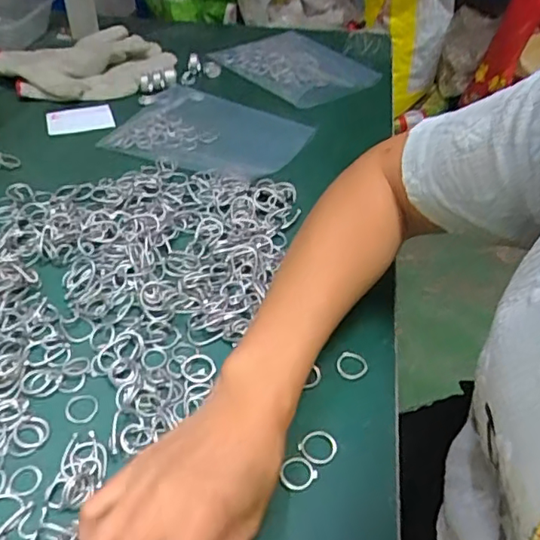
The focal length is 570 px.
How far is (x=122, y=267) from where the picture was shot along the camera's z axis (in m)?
0.474

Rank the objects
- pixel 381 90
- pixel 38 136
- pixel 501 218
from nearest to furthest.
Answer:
pixel 501 218, pixel 38 136, pixel 381 90

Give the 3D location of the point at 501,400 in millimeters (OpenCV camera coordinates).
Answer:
(114, 64, 282)

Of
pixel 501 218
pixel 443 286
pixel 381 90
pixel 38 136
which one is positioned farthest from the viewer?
pixel 443 286

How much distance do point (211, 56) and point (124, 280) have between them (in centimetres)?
40.9

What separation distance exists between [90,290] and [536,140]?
0.339m

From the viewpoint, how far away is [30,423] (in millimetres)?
380

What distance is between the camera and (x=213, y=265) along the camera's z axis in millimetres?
483

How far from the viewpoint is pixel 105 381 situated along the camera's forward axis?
0.404 metres

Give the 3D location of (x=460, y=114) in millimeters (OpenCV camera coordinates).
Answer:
(120, -99, 361)

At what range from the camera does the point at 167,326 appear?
0.438 m

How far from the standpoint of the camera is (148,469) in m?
0.288

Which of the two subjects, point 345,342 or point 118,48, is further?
point 118,48

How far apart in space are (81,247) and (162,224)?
7.2cm

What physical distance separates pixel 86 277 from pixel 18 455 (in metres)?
0.155

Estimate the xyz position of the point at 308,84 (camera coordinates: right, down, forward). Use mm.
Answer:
(48, -233, 718)

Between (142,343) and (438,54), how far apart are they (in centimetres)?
153.2

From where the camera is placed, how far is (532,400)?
265 millimetres

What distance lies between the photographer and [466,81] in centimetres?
172.8

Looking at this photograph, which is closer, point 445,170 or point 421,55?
point 445,170

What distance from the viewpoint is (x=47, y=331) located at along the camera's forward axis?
437 mm

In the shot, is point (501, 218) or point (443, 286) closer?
point (501, 218)

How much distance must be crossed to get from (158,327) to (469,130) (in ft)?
0.850
